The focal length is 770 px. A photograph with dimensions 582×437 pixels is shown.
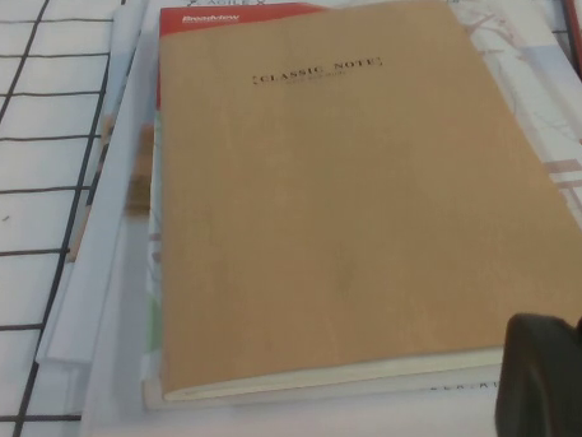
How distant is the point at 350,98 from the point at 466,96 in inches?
1.87

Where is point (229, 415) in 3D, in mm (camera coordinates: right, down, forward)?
(-20, 63, 247)

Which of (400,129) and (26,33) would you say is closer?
(400,129)

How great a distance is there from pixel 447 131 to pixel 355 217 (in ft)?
0.20

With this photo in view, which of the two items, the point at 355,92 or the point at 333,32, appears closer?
the point at 355,92

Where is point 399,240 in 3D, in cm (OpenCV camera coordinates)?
(3.7, 0.7, 26.2)

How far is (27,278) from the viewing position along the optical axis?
0.989 ft

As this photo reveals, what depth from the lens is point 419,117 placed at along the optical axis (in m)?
0.31

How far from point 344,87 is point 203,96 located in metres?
0.06

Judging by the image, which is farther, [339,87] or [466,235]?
[339,87]

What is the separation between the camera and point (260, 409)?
0.25m

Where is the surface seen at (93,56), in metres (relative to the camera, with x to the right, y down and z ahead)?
(-0.110, -0.090, 0.426)

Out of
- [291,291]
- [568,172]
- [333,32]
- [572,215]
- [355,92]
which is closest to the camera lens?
[291,291]

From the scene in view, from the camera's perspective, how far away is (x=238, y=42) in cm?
36.5

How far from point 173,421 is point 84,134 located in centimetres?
17.6

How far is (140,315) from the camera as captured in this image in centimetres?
27.1

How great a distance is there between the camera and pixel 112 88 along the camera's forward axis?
1.302ft

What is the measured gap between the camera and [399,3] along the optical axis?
1.250ft

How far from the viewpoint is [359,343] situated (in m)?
0.23

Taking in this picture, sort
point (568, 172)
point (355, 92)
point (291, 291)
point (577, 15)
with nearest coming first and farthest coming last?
point (291, 291)
point (568, 172)
point (355, 92)
point (577, 15)

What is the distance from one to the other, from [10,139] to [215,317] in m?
0.18

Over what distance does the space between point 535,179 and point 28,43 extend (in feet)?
0.98

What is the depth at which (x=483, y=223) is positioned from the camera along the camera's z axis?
0.876 ft
